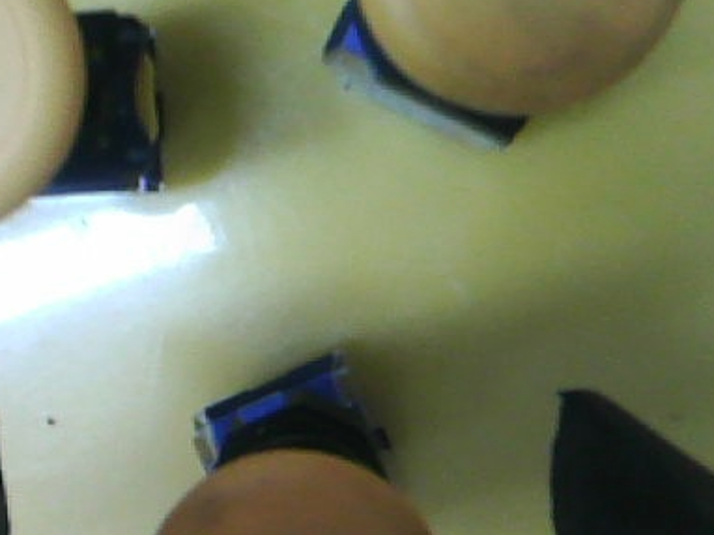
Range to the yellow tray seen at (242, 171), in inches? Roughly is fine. 7
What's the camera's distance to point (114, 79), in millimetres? 139
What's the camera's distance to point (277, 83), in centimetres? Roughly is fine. 18
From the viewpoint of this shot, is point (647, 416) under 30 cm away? yes
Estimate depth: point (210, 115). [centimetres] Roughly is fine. 18
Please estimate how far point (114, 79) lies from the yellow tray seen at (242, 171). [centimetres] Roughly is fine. 5
